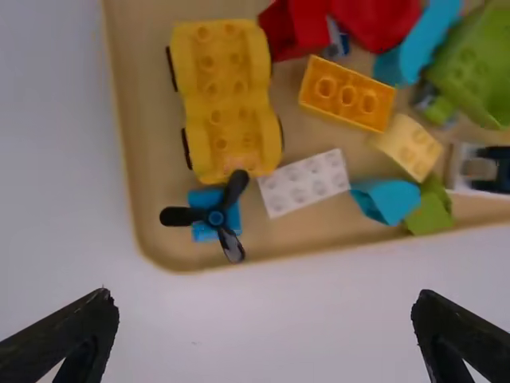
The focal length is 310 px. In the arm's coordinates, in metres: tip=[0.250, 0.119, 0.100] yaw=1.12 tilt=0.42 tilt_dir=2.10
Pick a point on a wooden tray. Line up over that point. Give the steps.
Wooden tray: at (134, 199)
Where the gripper would land: (223, 231)
Gap right in the picture: about -0.055 m
Gap up in the picture: about 0.020 m
Picture right, in the arm's axes = (cos(yaw), sin(yaw)) = (cos(1.12), sin(1.12)) = (0.436, 0.900)
Picture up, in the arm's axes = (-sin(yaw), cos(yaw)) = (-0.900, 0.436)
Move = gap right * picture right + gap up * picture up = -0.055 * (0.436, 0.900) + 0.020 * (-0.900, 0.436) = (-0.042, -0.041) m
Goal = tip + move = (0.250, 0.119) + (-0.042, -0.041) = (0.208, 0.078) m
Distance to move = sqrt((-0.042)^2 + (-0.041)^2) = 0.059 m
Lined up already (within 0.02 m)? 0.059 >= 0.02, so no
